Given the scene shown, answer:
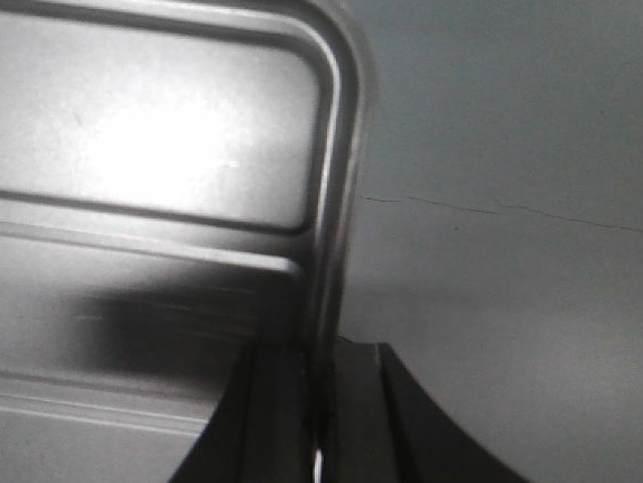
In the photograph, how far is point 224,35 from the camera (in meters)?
0.110

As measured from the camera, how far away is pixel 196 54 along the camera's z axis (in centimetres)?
11.2

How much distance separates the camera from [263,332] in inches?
4.95

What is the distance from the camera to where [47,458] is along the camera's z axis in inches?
5.52

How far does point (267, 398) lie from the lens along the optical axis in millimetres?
95

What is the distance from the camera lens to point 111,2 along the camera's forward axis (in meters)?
0.107

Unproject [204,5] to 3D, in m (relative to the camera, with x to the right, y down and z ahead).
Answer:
(-0.022, -0.046, 0.106)

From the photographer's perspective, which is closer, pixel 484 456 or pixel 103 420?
pixel 484 456

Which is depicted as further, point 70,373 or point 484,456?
point 70,373

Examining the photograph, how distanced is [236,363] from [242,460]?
32 millimetres

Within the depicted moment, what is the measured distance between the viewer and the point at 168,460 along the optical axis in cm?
13.8

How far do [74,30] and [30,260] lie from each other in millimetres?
51

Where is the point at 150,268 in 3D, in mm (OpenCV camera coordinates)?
(-39, 6, 125)

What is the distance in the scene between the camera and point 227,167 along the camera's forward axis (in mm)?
116

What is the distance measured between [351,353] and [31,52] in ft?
0.291

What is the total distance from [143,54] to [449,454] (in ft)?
0.305

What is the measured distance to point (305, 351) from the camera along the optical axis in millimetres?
117

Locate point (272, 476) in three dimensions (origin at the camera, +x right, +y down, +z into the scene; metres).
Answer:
(-0.007, 0.032, 0.077)

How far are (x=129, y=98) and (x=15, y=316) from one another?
0.058 meters
